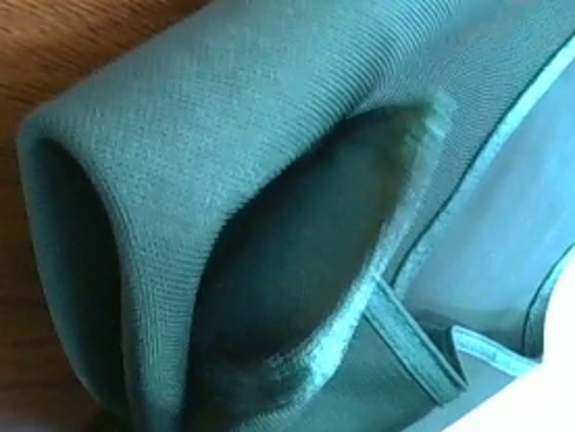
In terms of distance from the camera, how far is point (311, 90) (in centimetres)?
10.2

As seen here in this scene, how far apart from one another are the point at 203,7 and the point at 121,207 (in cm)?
3.0

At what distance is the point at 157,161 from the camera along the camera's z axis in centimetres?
8.8

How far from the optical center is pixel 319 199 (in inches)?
4.55

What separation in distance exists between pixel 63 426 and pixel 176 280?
0.05 meters

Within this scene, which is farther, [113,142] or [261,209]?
[261,209]

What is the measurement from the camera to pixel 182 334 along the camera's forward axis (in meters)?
0.10

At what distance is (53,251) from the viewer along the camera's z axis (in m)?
0.09

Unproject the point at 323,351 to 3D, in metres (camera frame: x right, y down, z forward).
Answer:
(0.005, 0.019, 0.110)

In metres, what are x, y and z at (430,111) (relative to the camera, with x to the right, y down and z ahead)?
(0.021, -0.015, 0.125)

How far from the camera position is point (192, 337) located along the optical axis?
4.29 inches

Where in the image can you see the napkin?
(234,222)

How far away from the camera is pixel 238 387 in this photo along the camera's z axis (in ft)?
0.36

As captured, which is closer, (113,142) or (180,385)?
(113,142)

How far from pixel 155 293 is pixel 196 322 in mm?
16

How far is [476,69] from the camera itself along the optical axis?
0.16 meters
